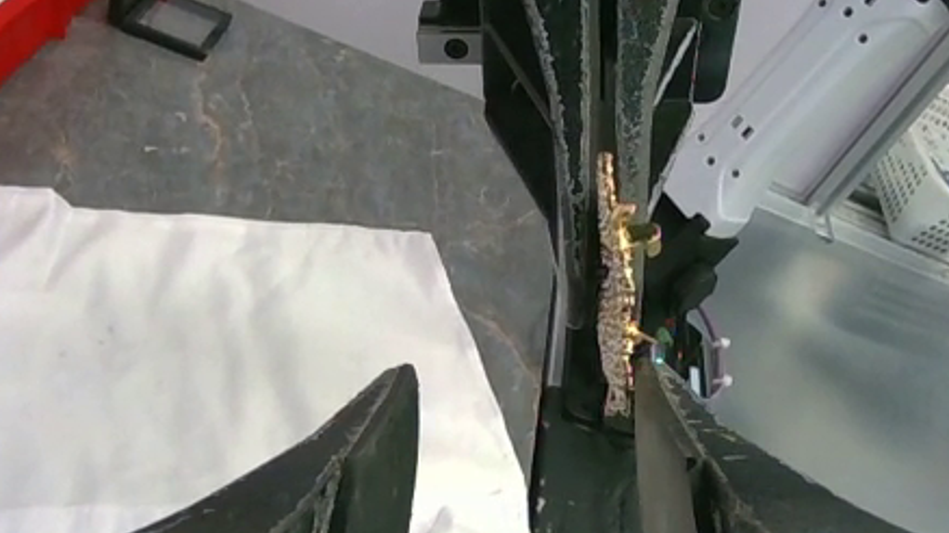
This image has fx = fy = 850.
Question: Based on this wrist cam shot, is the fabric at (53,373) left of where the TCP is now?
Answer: yes

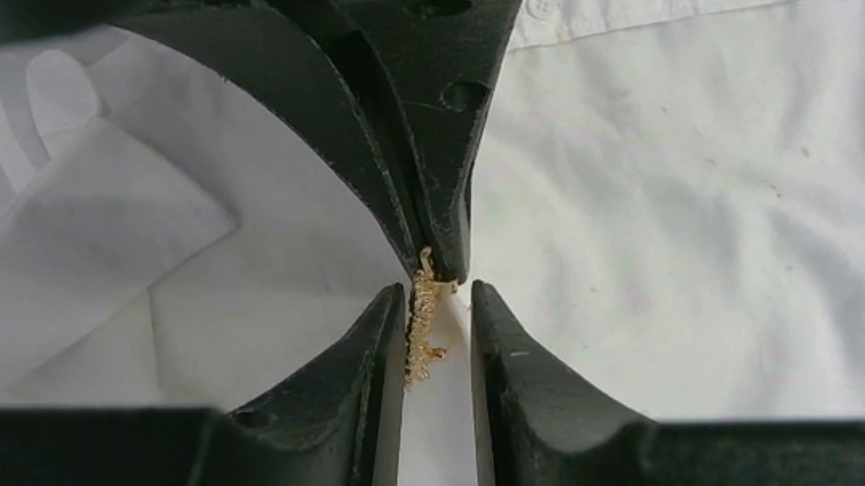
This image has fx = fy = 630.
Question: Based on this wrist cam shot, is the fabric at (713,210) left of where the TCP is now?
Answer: no

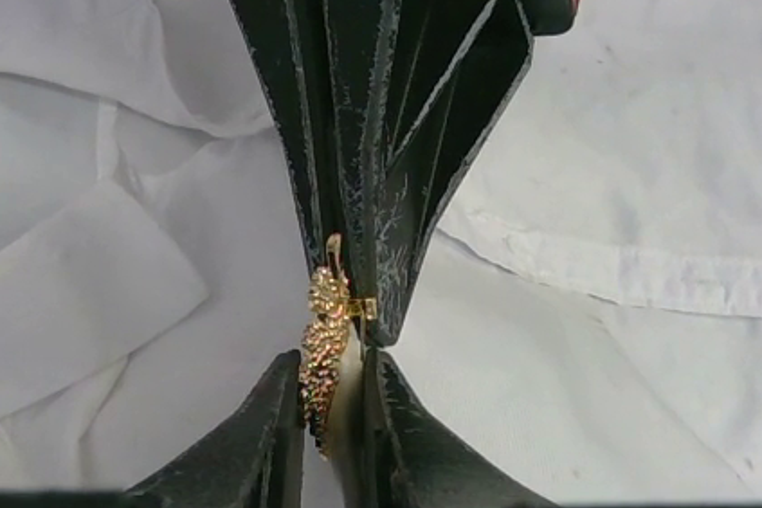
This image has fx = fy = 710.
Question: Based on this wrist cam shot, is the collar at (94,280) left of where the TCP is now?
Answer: yes

